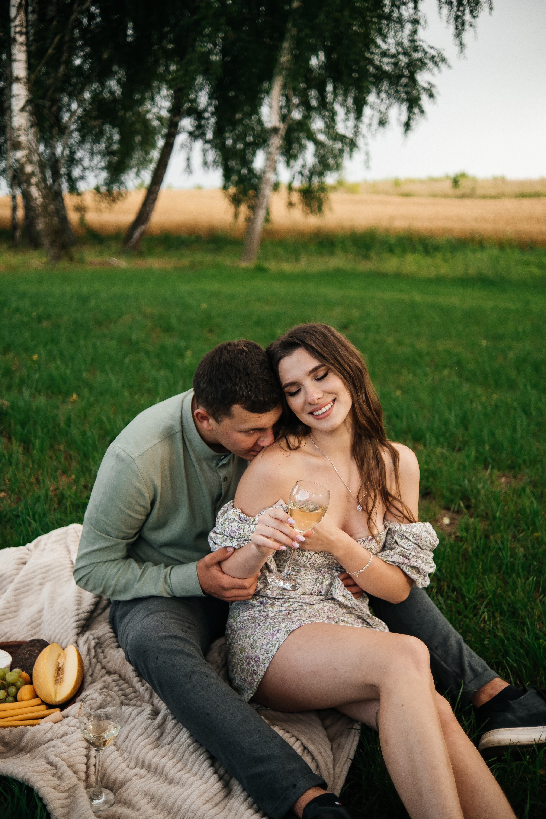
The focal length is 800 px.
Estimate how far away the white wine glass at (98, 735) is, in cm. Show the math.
Edge pixels: (99, 690), (99, 810)
Actual size ≈ 21.2 cm
Apparent size = 810 - 690 = 120 px
Depth = focal length × actual size / apparent size = 800 × 21.2 / 120 = 141.3 cm
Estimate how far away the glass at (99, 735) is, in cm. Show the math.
Edge pixels: (100, 690), (100, 811)
Actual size ≈ 21.1 cm
Apparent size = 811 - 690 = 121 px
Depth = focal length × actual size / apparent size = 800 × 21.1 / 121 = 139.5 cm
